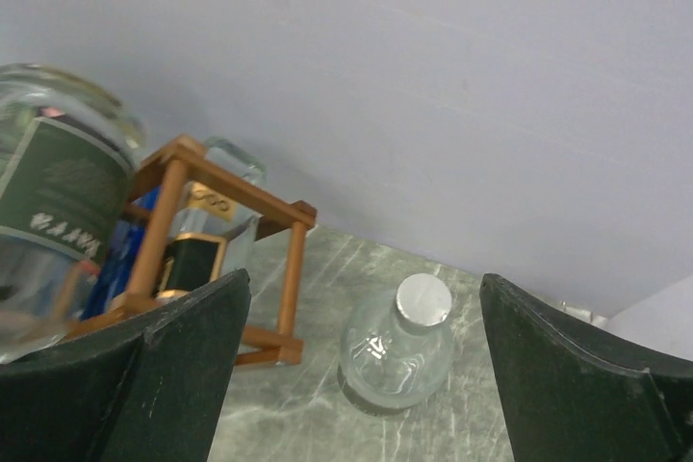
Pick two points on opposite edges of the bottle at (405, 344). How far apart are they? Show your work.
Physical size: about 9.1 cm
Edges: (340, 344), (453, 344)
Size in the image = 453 - 340 = 113 px
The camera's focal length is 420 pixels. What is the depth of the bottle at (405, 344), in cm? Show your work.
Depth = focal length * physical size / size in the image = 420 * 9.1 / 113 = 33.8 cm
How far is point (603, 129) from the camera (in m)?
0.304
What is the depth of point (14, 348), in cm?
21.2
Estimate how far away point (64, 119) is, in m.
0.237
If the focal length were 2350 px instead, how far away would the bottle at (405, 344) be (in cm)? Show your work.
Depth = focal length * physical size / size in the image = 2350 * 9.1 / 113 = 189.2 cm
